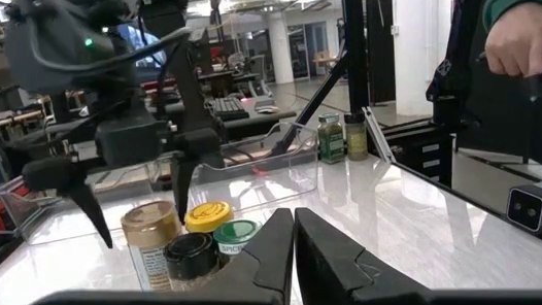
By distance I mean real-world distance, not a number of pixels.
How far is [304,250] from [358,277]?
0.082ft

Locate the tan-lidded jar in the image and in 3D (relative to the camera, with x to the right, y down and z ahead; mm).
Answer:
[149,223], at (-122, 71, 329)

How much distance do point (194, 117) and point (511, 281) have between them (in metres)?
0.555

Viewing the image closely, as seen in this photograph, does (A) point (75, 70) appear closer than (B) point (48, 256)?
Yes

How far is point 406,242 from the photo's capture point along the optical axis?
0.433 metres

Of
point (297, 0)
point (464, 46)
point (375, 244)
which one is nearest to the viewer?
point (375, 244)

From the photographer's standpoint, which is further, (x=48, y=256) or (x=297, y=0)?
(x=297, y=0)

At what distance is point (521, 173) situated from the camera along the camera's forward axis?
2.539 metres

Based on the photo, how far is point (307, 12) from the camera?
14.292ft

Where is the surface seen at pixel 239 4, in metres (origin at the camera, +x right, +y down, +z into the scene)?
(-0.405, -1.874, 4.278)

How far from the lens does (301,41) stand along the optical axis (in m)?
4.435

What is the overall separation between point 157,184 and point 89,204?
0.454 m

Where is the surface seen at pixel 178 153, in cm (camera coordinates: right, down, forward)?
(-10.2, 0.1, 36.5)

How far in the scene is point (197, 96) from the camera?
65.5 cm

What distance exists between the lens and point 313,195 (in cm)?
62.0

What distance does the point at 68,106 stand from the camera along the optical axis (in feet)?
3.607

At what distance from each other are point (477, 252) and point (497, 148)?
304.5cm

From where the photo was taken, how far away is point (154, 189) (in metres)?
0.755
